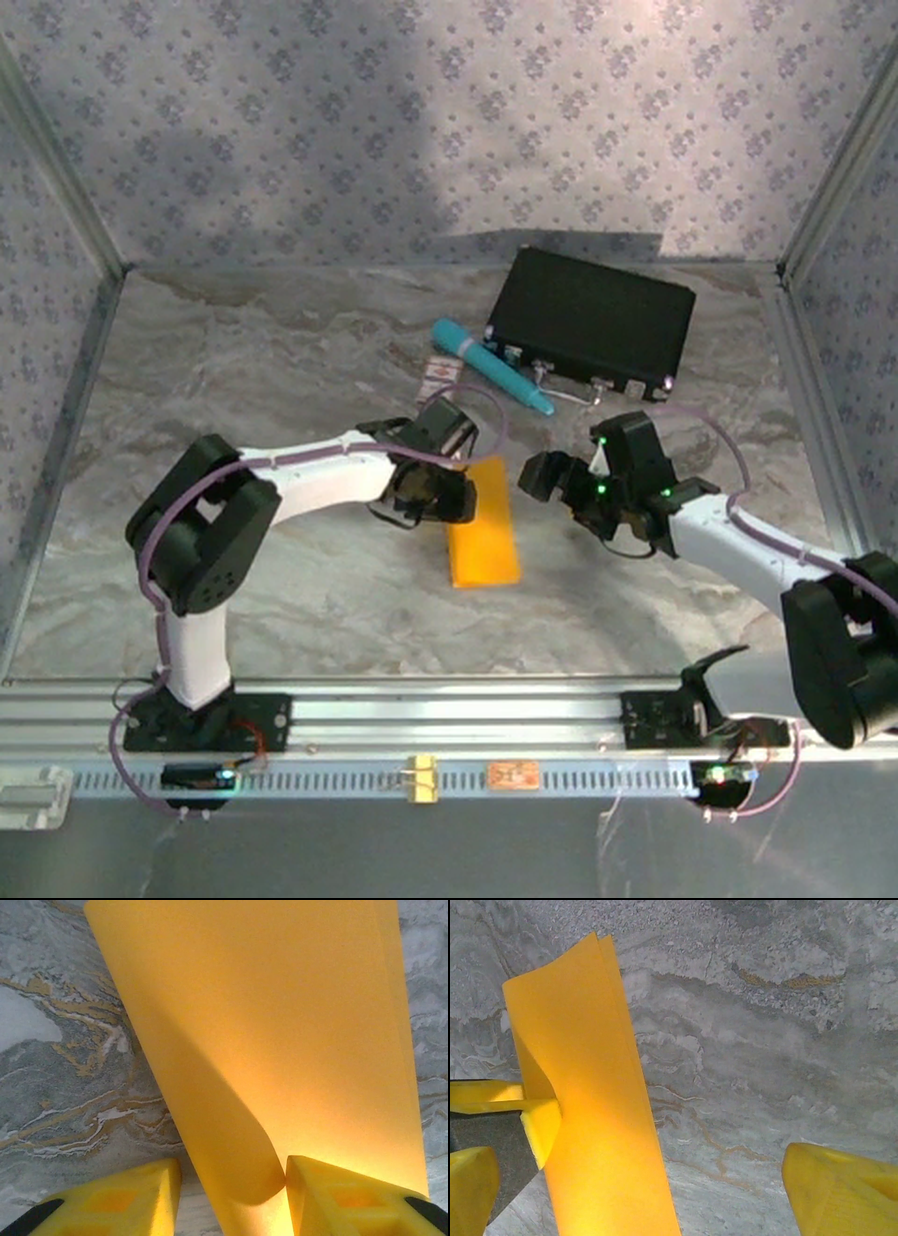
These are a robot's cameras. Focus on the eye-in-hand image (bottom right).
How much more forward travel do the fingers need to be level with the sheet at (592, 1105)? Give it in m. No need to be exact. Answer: 0.09 metres
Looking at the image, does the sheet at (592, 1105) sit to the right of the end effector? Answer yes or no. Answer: no
